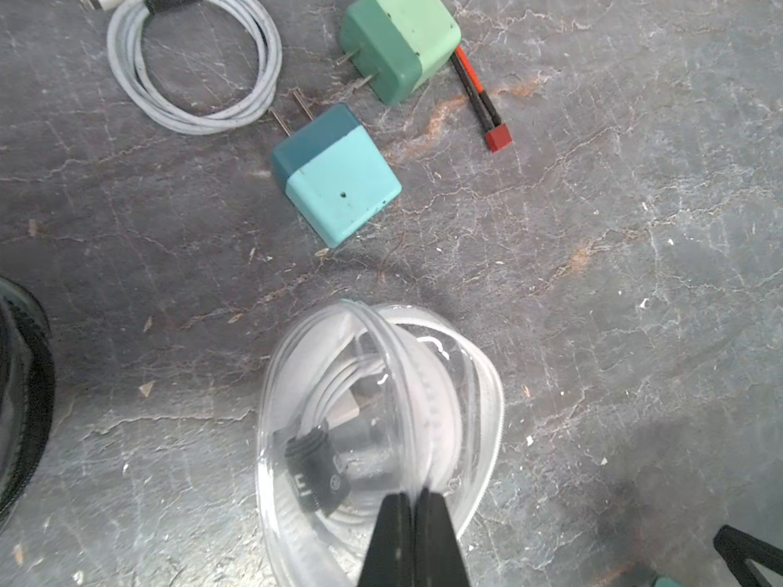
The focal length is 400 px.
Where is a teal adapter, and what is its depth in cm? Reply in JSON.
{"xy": [337, 178], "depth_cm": 17.1}
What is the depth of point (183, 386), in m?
0.17
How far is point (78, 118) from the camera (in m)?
0.17
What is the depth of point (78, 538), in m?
0.15
